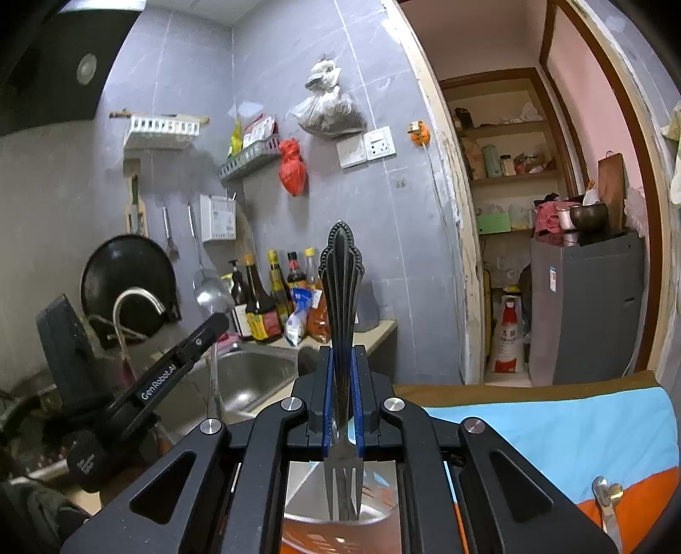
For pixel (264, 362) versus pixel (242, 232), the deeper object is pixel (242, 232).
Measured from the camera, the farther of pixel (259, 129) and pixel (559, 221) is pixel (559, 221).
Out of pixel (264, 65) and pixel (355, 118), closest to the camera is pixel (355, 118).
From the viewpoint of this photo, pixel (193, 417) is 44 cm away.
The 3D distance between pixel (242, 232) and pixel (355, 118) comes to 57 cm.
